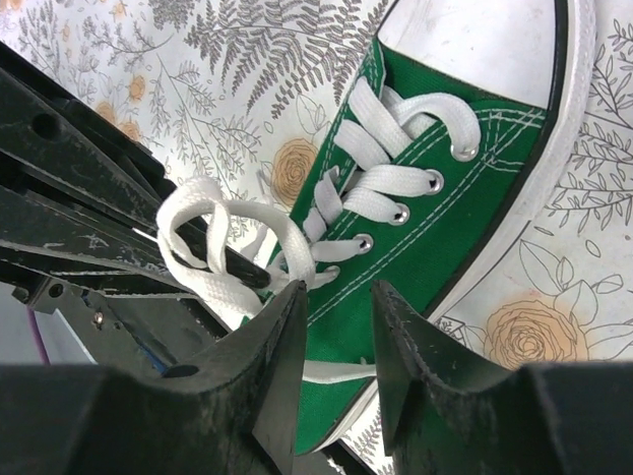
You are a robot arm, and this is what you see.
Q: how much do we shift the wrist sideways to center the fingers on the shoe at <451, 138>
A: Something like 4.0 centimetres to the right.
Q: How far forward along the gripper's pointing direction does the shoe at <451, 138> sit relative to the gripper's fingertips?
A: Looks like 4.4 centimetres.
